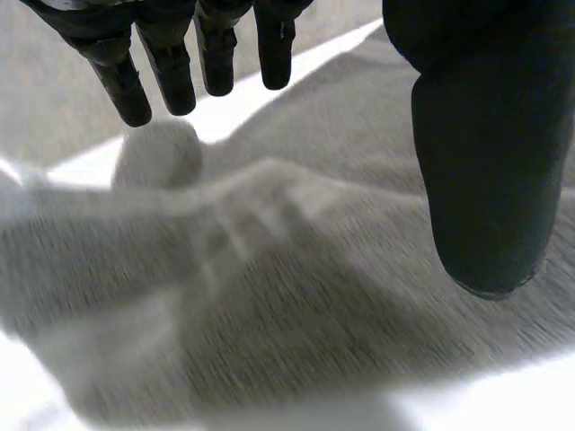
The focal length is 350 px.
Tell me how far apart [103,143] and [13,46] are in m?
0.187

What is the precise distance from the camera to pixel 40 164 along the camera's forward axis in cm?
62.7

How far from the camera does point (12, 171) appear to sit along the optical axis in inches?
24.13

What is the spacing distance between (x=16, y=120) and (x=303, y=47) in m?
0.544

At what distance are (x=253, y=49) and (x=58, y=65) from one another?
13.51 inches

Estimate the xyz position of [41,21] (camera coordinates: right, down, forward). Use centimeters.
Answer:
(-38.6, -30.8, 54.8)

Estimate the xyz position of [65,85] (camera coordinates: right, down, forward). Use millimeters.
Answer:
(-379, -226, 594)

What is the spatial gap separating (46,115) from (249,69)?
375 mm

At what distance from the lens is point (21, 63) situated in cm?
55.9

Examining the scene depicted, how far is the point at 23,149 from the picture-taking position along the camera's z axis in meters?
0.608

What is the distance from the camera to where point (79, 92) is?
60.6 cm

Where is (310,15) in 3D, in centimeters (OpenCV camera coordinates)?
(4.5, -41.4, 71.4)

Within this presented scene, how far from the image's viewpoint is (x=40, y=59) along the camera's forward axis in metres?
0.567

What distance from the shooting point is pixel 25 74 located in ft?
1.861

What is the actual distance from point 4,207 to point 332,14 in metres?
0.690

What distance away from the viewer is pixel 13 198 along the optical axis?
530 mm

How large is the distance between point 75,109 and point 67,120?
2.4 centimetres

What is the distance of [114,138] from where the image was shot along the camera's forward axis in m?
0.651
